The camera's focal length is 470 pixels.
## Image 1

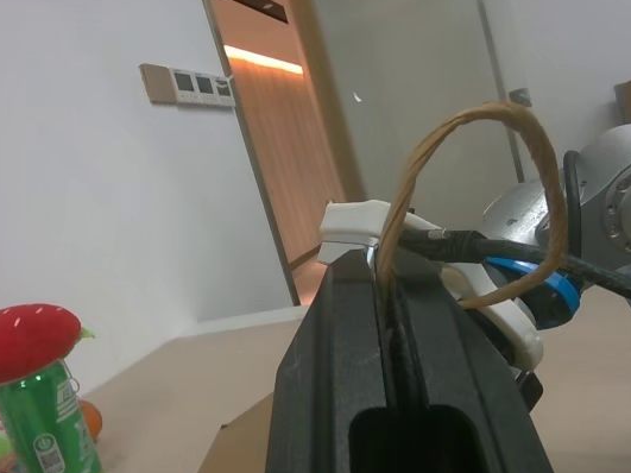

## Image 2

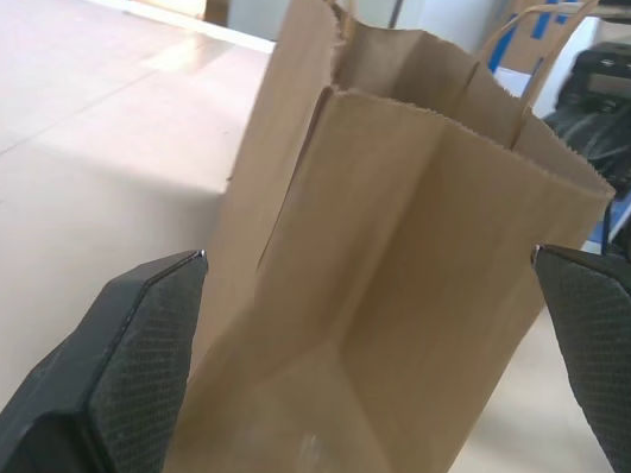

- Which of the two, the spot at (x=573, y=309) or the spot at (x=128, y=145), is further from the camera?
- the spot at (x=128, y=145)
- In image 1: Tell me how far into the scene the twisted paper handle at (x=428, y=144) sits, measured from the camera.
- about 0.078 m
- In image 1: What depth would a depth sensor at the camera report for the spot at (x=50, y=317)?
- about 0.408 m
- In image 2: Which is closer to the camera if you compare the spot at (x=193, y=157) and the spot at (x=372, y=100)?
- the spot at (x=372, y=100)
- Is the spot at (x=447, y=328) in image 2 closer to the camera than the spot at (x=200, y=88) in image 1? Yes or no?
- yes
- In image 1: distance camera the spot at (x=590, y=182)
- about 0.237 m
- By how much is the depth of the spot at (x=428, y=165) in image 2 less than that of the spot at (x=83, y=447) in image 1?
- 0.280 m
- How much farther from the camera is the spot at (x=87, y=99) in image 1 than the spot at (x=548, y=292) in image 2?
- 0.793 m
